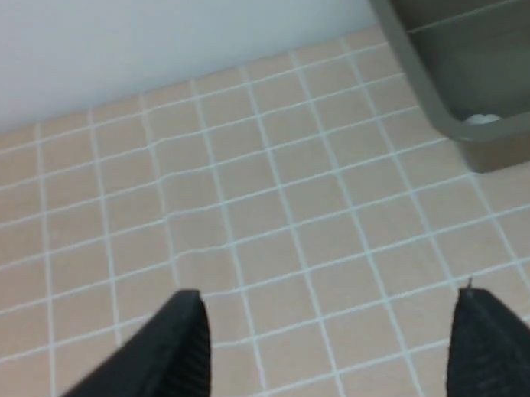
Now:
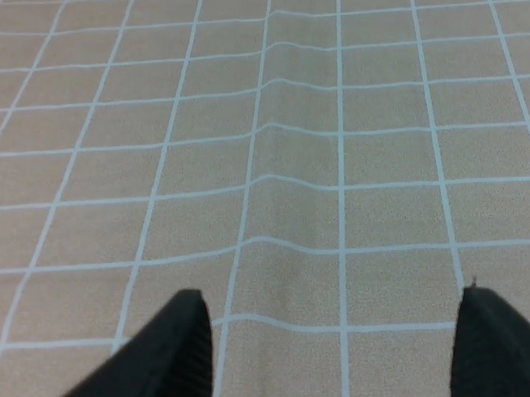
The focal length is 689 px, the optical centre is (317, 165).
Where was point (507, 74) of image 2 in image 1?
[360, 252]
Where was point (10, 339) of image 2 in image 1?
out of view
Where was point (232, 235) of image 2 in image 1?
out of view
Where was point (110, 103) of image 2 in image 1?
[60, 346]
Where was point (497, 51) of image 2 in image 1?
[350, 227]
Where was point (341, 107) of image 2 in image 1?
[244, 312]
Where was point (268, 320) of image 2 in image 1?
out of view
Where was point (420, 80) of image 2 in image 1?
[298, 271]
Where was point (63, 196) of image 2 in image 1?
out of view
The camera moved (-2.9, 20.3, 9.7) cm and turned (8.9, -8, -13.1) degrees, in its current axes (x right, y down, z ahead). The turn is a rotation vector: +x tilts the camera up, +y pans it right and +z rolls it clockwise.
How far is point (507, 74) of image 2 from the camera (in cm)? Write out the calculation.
In image 1: (360, 252)
Lens distortion: small
With the camera's turn undone = (360, 252) rotated by (-8.9, 8, 13.1) degrees = (426, 385)
Shift in y = 385 - 74 = 311 px
Pixels from centre = 385 - 165 = 220 px
Depth = (focal length * move down - pixels from centre * move ahead) / shift = (689 * 20.3 - 220 * 9.7) / 311 = (13986.7 - 2134) / 311 = 11852.7 / 311 = 38.1 cm
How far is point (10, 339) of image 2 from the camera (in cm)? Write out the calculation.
In image 1: out of view, so can't triangulate
Depth by eye: about 28.4 cm
